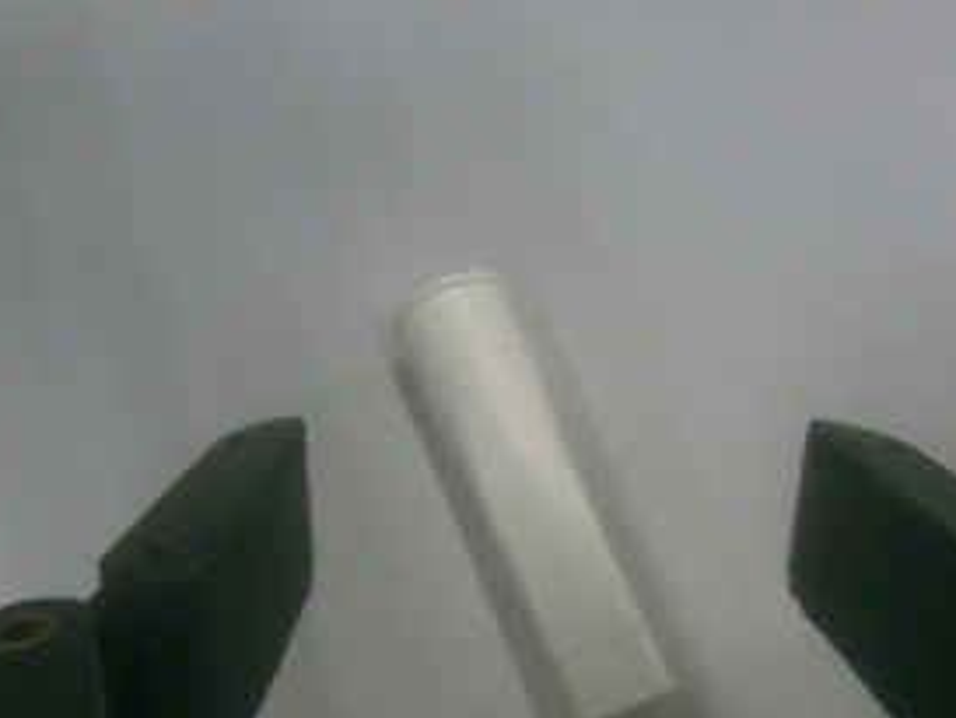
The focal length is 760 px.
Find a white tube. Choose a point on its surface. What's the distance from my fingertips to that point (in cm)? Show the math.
Where the fingertips would meet: pixel (542, 457), depth ≈ 11.2 cm
White tube: pixel (470, 359), depth ≈ 15.1 cm
Ahead = object depth − fingertip depth = 15.1 − 11.2 = 3.9 cm
Right of the fingertips ≈ -1.1 cm
Down from the fingertips ≈ -1.7 cm
Distance = √(ahead² + right² + down²) = √(3.9² + (-1.1)² + (-1.7)²) = 4.4 cm
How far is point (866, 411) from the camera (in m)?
0.167
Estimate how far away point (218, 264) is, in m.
0.193
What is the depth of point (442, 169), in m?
0.198
